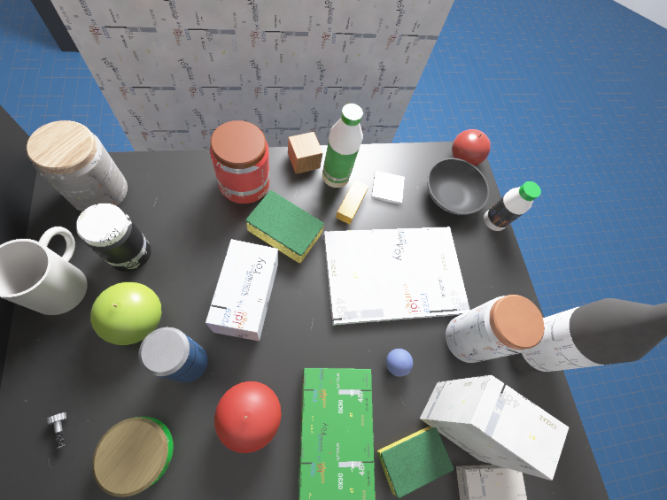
Q1. Say whether point column 285, row 129 is located less than 600 millimeters from the camera that shot this.
A1. no

Q2. Does the gap between the lens and point column 518, row 458 exceed 230 millimeters?
A2. yes

Q3. Can you see whether the jar @ column 240, row 161 or point column 358, row 255 is farther from the camera? Use a full sentence.
A3. Of the two, the jar @ column 240, row 161 and point column 358, row 255, the farther is point column 358, row 255.

Q4. Calculate the distance from the box @ column 336, row 440 to the block @ column 305, row 152. Use a full sentence.
A4. From the box @ column 336, row 440 to the block @ column 305, row 152 it is 447 millimeters.

Q5. how far point column 513, row 415 from the jar @ column 240, row 161
Use a full sentence.
A5. The real-world distance between point column 513, row 415 and the jar @ column 240, row 161 is approximately 474 millimeters.

Q6. the depth at the block @ column 305, row 152? Use a full sentence.
A6. The block @ column 305, row 152 appears at a camera distance of 647 millimeters.

Q7. Which one is closer to the lens, point column 634, row 413 or the box @ column 336, row 440, in this image? Use a full sentence.
A7. Between point column 634, row 413 and the box @ column 336, row 440, the one closer to the camera is the box @ column 336, row 440.

Q8. Compared with point column 35, row 137, is point column 271, row 141 farther from the camera?
A8. yes

